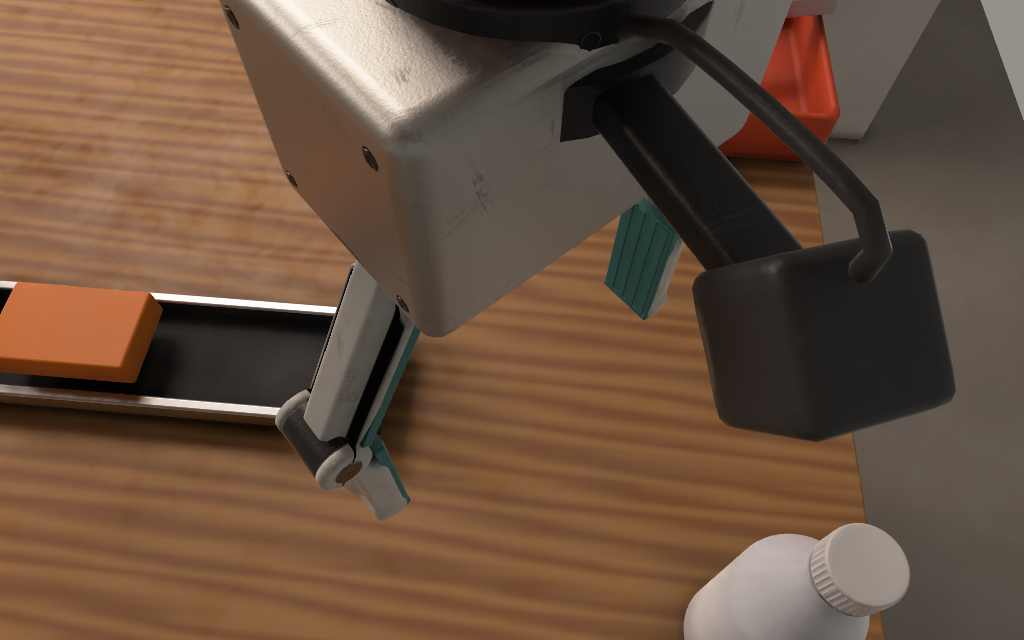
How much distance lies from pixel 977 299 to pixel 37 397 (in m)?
1.566

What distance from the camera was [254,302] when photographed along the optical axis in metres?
0.505

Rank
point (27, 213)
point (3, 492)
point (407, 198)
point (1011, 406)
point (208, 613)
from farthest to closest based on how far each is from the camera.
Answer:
point (1011, 406) > point (27, 213) > point (3, 492) > point (208, 613) > point (407, 198)

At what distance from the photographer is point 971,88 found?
5.774 ft

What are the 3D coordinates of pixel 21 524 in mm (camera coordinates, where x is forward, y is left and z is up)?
(451, 296, -123)

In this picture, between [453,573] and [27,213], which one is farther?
[27,213]

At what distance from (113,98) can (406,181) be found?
63.7 cm

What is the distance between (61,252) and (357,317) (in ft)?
1.574

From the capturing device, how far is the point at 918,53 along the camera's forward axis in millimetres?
1821

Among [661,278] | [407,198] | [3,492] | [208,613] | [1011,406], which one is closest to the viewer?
[407,198]

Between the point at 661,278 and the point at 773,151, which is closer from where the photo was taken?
the point at 661,278

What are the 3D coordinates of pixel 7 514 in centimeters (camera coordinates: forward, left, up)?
(45.4, 30.7, -11.8)

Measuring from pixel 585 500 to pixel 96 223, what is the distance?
419mm

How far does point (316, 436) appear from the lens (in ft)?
0.678

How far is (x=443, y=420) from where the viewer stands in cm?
48.7

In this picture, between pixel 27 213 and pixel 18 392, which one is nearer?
pixel 18 392

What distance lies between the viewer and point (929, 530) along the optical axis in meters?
1.232

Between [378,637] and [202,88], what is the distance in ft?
1.564

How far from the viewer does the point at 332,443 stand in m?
0.205

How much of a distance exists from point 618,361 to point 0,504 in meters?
0.398

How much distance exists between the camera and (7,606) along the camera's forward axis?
16.82 inches

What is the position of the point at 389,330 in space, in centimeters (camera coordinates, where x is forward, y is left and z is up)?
(18.1, 3.0, -0.3)

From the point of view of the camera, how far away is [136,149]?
0.605 meters
